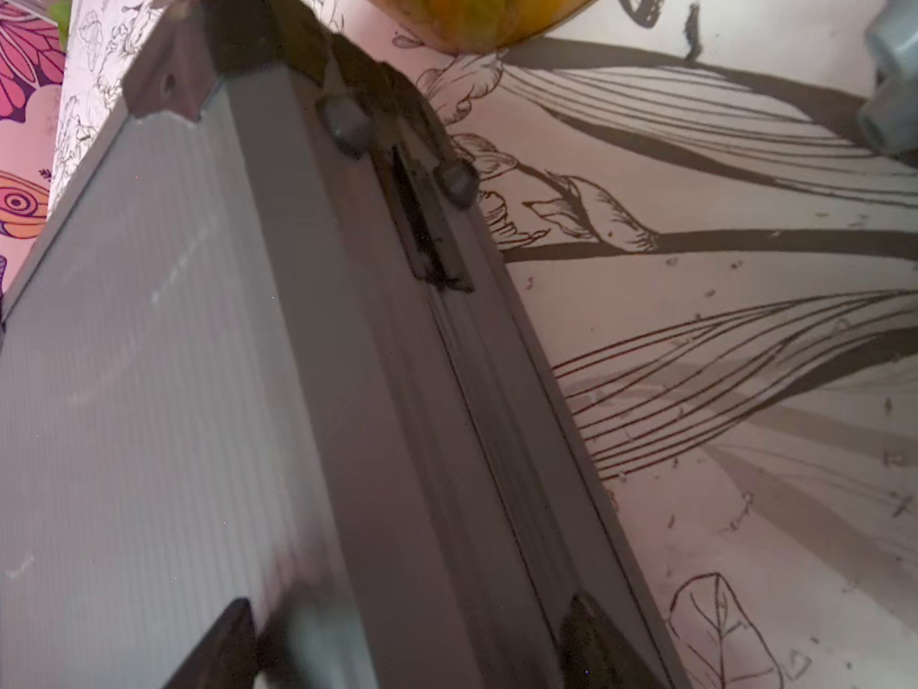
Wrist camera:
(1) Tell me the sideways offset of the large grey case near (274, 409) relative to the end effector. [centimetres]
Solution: Should be 2.5 cm to the left.
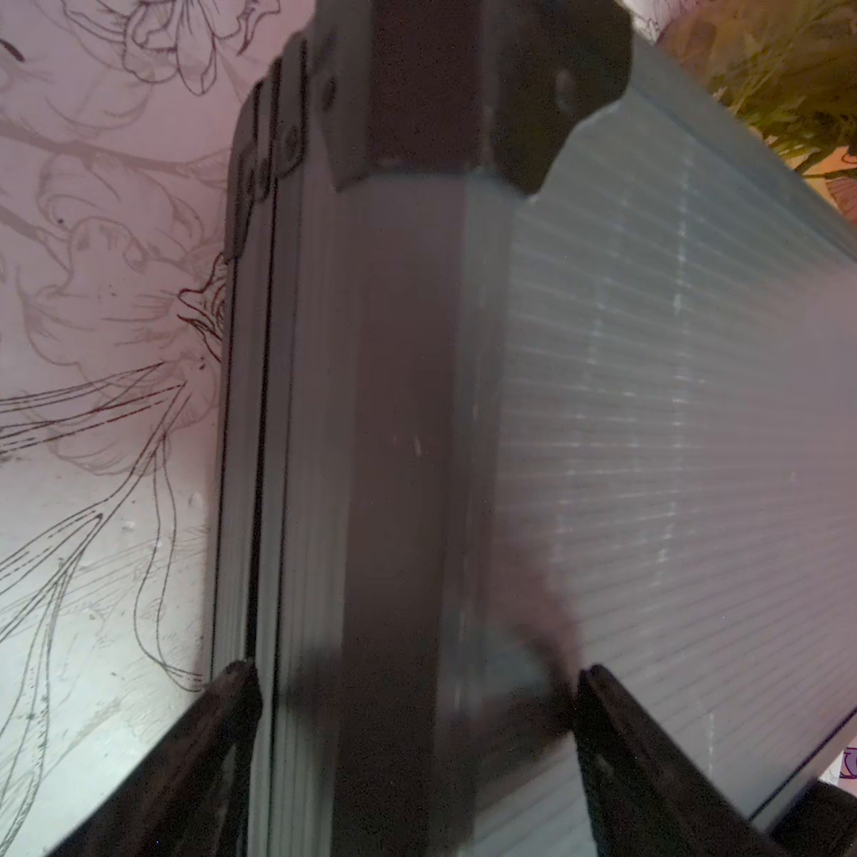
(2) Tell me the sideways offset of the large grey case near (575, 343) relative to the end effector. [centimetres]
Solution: Should be 2.9 cm to the right.
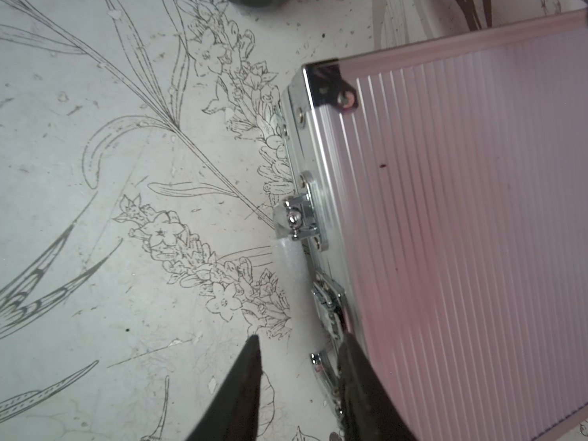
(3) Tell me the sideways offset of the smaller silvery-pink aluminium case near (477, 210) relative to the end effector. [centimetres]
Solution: Should be 8.1 cm to the right.
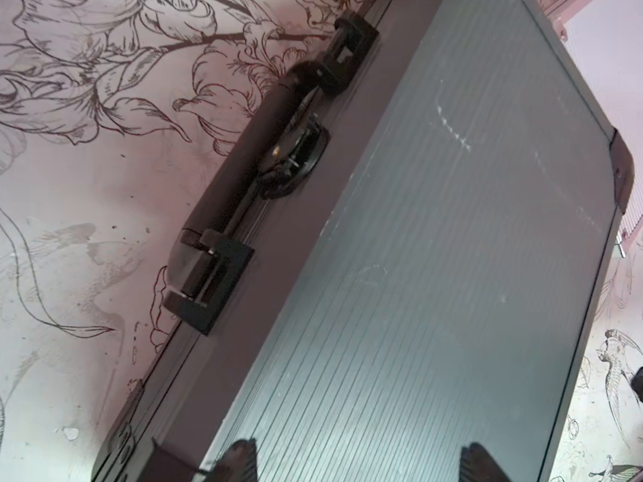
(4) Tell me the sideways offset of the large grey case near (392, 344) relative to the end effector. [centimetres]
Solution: Should be 1.3 cm to the right.
